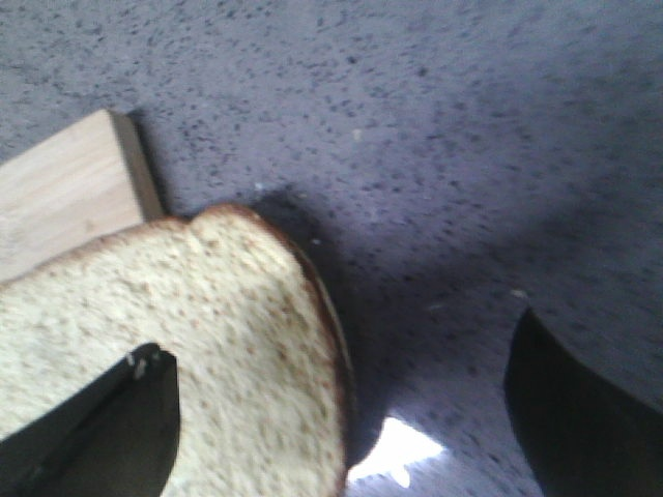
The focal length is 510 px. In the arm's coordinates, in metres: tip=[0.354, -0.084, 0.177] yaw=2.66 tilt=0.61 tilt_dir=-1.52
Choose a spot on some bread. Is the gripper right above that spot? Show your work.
Bread: at (214, 287)
Going straight down, the gripper lands at: (400, 354)
Error right in the picture ≈ -0.051 m
Error up in the picture ≈ 0.024 m
Picture right, in the arm's axes = (cos(yaw), sin(yaw)) = (cos(2.66), sin(2.66)) = (-0.886, 0.463)
Picture up, in the arm's axes = (-sin(yaw), cos(yaw)) = (-0.463, -0.886)
Move = error right * picture right + error up * picture up = -0.051 * (-0.886, 0.463) + 0.024 * (-0.463, -0.886) = (0.034, -0.045) m
New position = tip + move = (0.354, -0.084) + (0.034, -0.045) = (0.388, -0.129) m
Length of the move = sqrt(0.034^2 + (-0.045)^2) = 0.056 m
Lined up (within 0.02 m)? 0.056 >= 0.02, so no
